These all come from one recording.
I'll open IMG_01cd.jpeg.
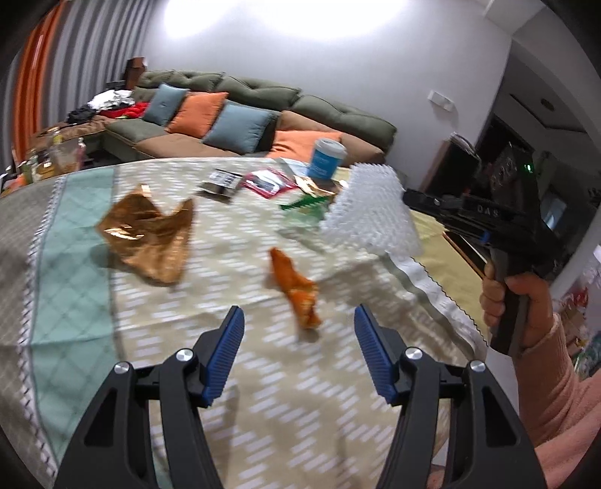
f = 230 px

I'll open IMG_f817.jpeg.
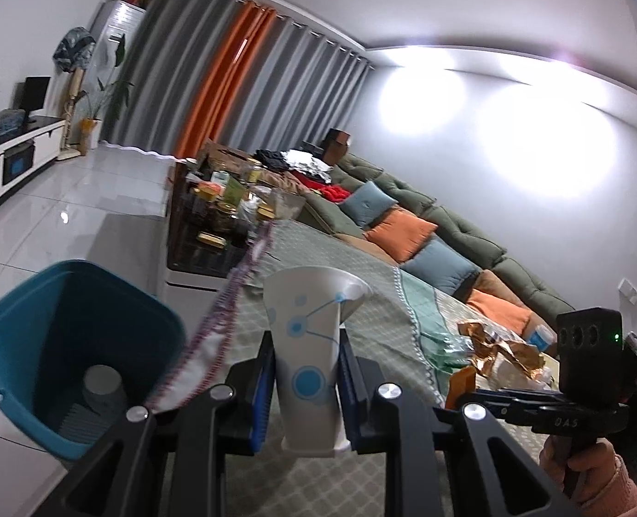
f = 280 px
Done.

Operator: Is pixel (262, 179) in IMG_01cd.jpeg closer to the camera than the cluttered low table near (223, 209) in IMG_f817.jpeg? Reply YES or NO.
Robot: YES
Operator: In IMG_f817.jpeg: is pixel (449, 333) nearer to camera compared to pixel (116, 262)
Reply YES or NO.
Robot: YES
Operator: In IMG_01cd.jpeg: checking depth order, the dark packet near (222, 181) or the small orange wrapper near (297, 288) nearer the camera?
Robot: small orange wrapper
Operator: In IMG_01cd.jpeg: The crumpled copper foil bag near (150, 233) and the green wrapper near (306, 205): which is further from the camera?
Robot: green wrapper
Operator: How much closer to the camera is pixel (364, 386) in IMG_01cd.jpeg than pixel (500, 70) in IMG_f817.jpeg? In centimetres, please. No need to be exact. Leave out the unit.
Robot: 157
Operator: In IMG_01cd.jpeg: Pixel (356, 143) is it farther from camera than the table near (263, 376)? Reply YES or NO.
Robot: YES
